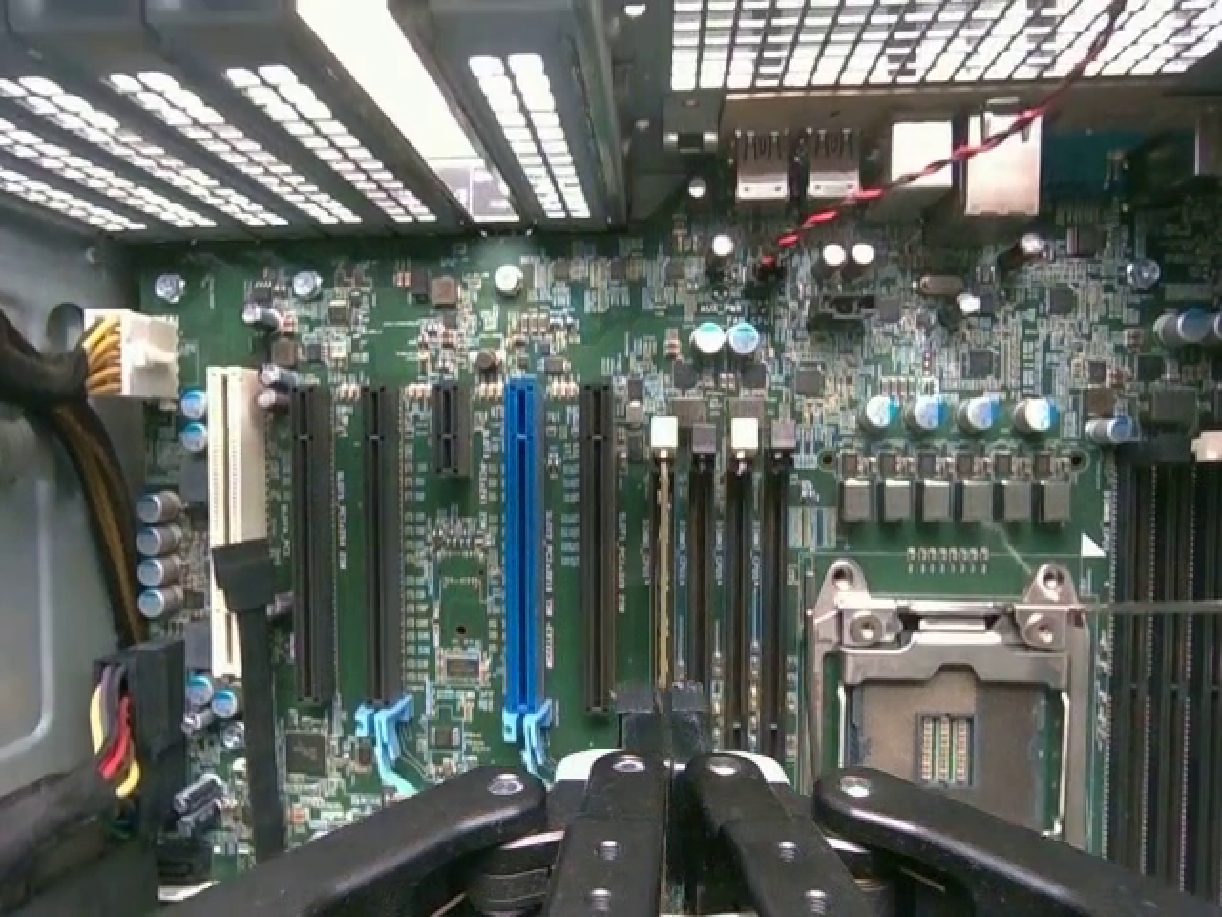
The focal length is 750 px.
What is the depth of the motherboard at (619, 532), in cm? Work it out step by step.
Actual size ≈ 27.2 cm
Opposite edges: (149, 547), (1115, 517)
Size in the image = sqrt((1115 - 149)^2 + (547 - 517)^2) = 966 px
Depth = focal length * actual size / size in the image = 750 * 27.2 / 966 = 21.1 cm
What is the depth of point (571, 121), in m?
0.140
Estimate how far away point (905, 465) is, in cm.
20.7
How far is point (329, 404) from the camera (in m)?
0.216
